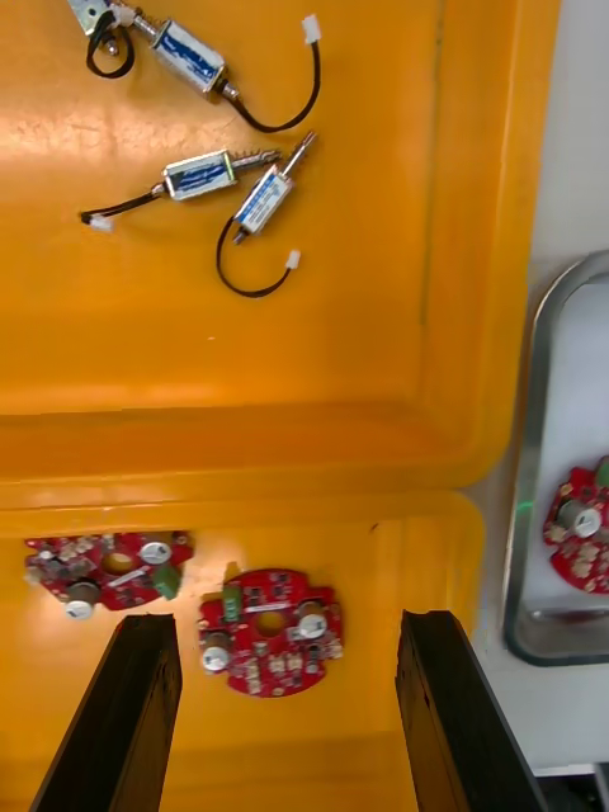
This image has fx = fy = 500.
The round red circuit board seen at (263, 632) has a width of 9.0 cm.
